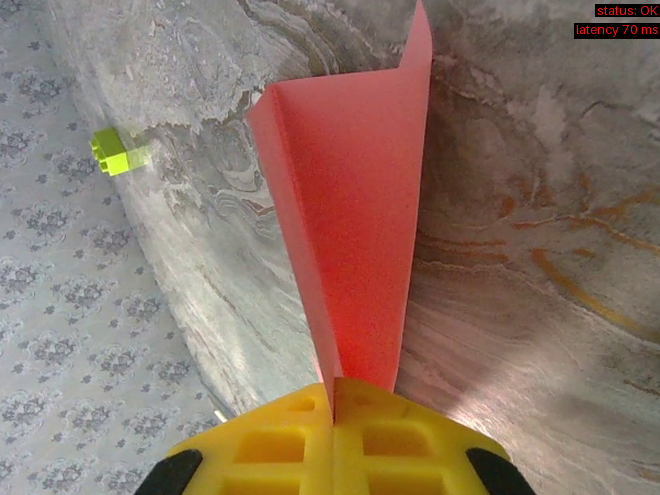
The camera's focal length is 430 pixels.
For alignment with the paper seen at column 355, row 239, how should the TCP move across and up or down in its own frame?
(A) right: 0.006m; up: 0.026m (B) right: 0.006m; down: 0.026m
(A) right: 0.006m; up: 0.026m
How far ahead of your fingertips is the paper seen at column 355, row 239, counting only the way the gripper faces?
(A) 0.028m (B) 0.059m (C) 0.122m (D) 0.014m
(A) 0.028m
